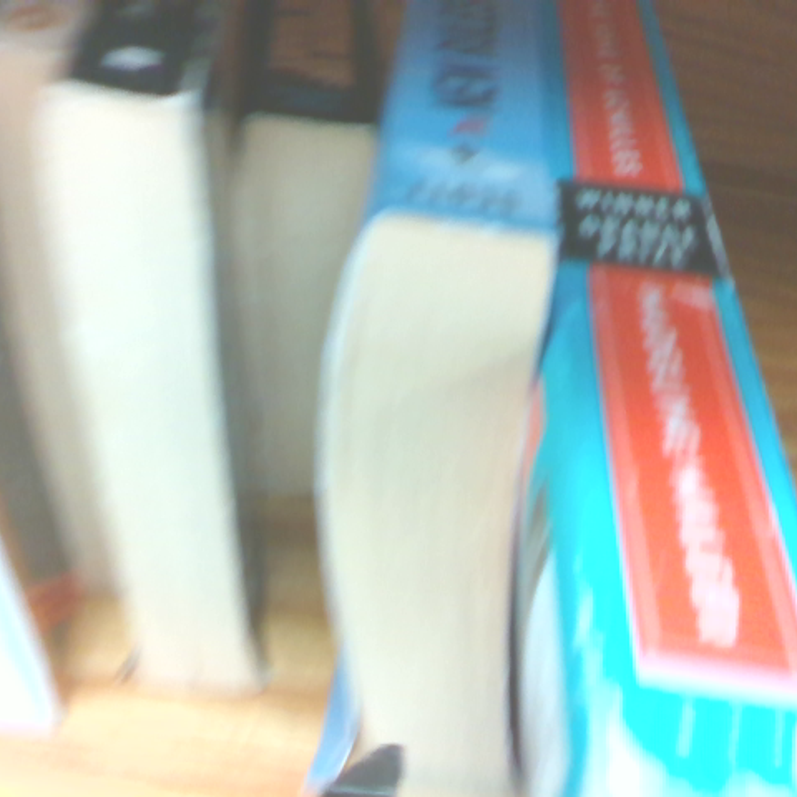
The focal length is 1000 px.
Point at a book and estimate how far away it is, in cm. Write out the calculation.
Location: (447, 273)
Opposite edges: (322, 385), (526, 401)
Size in the image = √((526 - 322)² + (401 - 385)²) = 205 px
Physical size ≈ 2.5 cm
Depth = focal length · physical size / size in the image = 1000 · 2.5 / 205 = 12.2 cm
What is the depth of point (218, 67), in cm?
14.6
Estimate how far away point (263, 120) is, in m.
0.202
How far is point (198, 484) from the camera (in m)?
0.167
